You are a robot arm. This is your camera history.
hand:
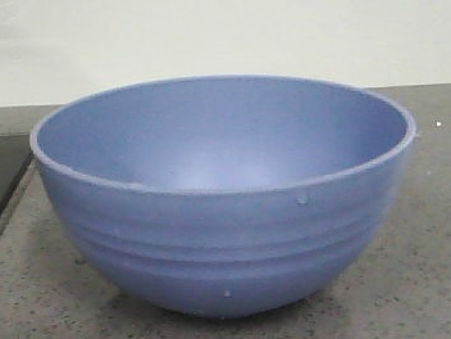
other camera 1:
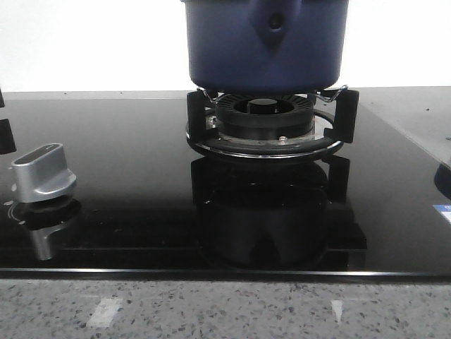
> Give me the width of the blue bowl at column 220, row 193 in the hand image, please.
12.0 centimetres.
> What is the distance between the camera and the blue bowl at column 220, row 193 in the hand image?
18.6 centimetres.
